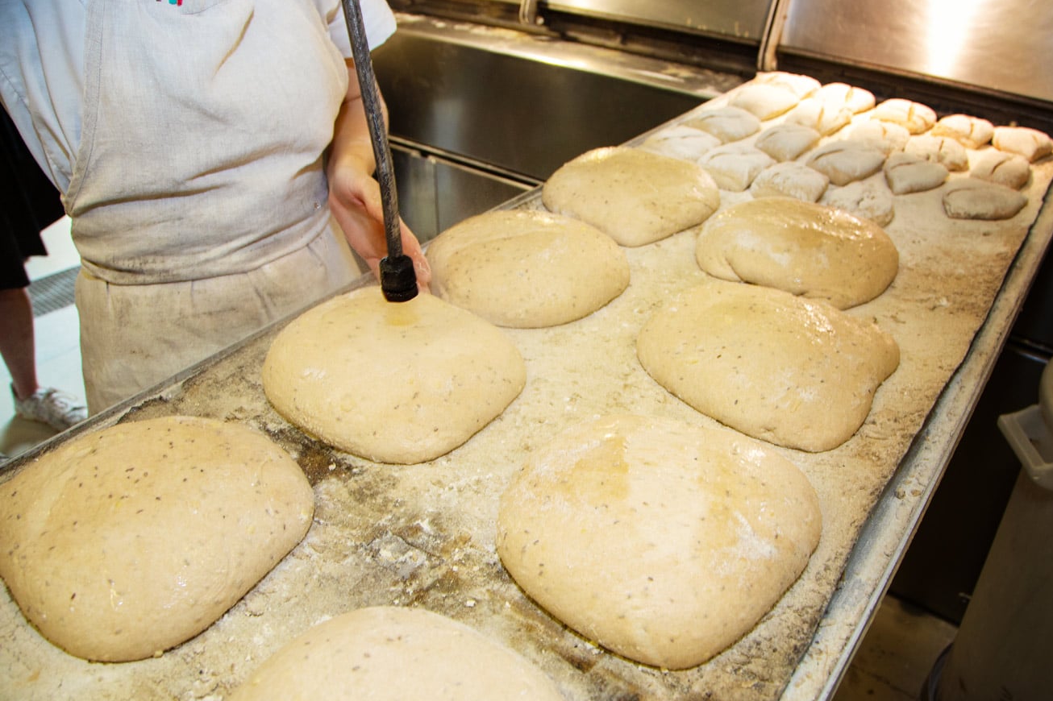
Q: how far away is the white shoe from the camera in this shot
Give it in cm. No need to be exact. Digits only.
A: 196
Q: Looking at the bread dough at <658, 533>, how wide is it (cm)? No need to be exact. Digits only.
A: 28
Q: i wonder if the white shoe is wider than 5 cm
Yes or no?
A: yes
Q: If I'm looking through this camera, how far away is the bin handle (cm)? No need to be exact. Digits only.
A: 111
